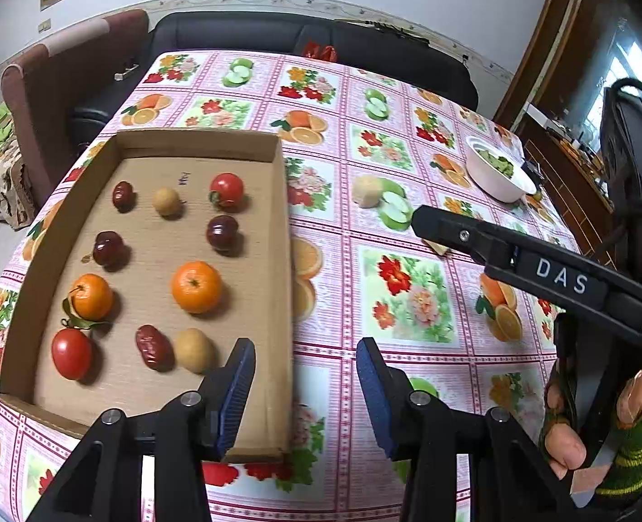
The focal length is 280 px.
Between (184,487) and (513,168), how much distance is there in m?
0.584

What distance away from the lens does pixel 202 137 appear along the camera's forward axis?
27.0 cm

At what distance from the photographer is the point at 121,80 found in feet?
2.997

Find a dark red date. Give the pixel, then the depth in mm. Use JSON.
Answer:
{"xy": [122, 196], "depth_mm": 210}

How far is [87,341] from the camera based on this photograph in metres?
0.133

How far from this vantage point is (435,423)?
0.065 metres

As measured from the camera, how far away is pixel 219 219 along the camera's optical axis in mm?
211

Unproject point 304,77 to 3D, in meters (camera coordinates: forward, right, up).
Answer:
(0.414, -0.024, 0.320)

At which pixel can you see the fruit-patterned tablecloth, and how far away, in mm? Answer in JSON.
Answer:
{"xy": [410, 248], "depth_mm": 284}

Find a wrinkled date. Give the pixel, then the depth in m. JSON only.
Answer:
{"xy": [153, 346], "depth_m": 0.148}

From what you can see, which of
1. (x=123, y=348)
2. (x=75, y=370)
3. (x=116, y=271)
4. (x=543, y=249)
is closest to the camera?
(x=543, y=249)

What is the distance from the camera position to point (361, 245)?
270 mm

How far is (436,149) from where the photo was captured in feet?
1.437

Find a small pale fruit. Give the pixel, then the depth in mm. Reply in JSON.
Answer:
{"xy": [167, 201], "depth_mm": 214}

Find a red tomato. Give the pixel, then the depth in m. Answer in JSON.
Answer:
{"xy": [227, 189], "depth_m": 0.232}

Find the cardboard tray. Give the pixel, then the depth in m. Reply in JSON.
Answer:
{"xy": [281, 266], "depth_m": 0.200}

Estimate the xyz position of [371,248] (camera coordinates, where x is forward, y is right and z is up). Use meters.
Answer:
(0.271, 0.049, 0.013)

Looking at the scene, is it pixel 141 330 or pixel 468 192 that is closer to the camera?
pixel 141 330

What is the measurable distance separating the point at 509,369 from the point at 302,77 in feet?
1.704

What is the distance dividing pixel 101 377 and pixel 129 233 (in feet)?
0.422

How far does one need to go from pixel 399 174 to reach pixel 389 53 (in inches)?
49.69

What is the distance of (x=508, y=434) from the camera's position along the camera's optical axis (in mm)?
56
